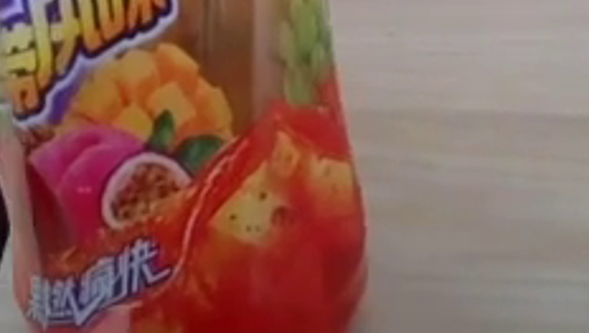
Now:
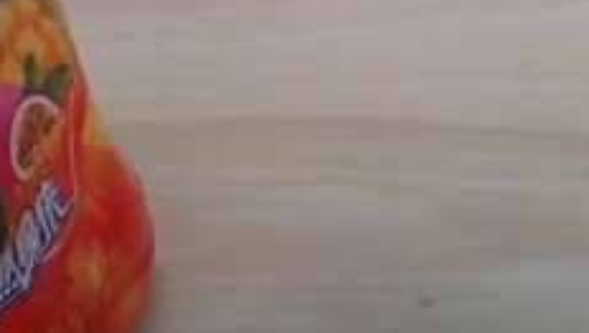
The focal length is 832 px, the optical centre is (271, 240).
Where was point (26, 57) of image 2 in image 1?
moved
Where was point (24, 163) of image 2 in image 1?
moved
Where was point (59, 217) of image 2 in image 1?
moved
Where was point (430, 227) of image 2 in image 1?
out of view
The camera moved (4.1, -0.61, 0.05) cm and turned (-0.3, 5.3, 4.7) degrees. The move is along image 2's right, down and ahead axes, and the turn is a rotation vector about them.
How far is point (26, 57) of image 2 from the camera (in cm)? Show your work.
In image 1: it moved, so can't triangulate
Depth ≈ 12.4 cm
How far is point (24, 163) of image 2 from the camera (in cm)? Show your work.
In image 1: it moved, so can't triangulate
Depth ≈ 12.9 cm
